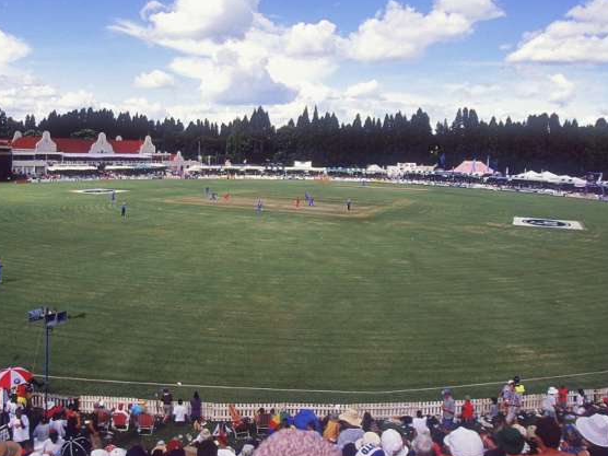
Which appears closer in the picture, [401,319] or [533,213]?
[401,319]

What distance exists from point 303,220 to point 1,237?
23454mm

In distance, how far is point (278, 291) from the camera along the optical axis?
24.2 metres

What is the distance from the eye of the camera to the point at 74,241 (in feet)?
111

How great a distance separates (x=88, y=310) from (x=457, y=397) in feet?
44.6

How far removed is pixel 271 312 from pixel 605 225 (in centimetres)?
3874

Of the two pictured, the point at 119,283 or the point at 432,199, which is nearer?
the point at 119,283

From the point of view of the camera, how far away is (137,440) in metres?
12.1

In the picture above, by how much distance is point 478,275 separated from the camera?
94.0 ft

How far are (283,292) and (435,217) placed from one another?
99.3ft

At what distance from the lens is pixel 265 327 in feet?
64.2

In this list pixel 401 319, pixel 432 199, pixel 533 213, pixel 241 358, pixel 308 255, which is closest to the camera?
pixel 241 358

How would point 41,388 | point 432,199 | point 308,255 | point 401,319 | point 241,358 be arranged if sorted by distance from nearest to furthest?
point 41,388 → point 241,358 → point 401,319 → point 308,255 → point 432,199

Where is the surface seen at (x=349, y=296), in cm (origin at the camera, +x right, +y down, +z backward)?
(192, 296, -2381)

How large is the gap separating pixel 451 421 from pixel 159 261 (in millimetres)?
19456

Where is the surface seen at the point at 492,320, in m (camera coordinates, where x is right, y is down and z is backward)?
(7.05, 3.50, -21.36)

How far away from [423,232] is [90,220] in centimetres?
2640

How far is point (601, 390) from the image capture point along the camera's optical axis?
48.9ft

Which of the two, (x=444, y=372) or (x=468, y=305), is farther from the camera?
(x=468, y=305)

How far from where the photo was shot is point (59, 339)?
17.6 meters

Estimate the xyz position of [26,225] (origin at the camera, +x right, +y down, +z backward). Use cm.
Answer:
(-2079, -14, -3923)

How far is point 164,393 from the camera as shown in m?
13.1

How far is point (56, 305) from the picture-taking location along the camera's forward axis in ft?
68.5
